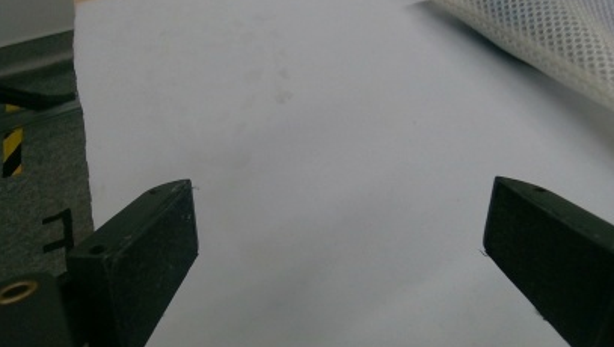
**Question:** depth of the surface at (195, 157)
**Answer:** approx. 18.9 centimeters

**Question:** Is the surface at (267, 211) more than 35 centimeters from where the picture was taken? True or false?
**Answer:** false

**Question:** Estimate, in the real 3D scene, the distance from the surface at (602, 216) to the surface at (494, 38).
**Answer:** approx. 12.9 centimeters

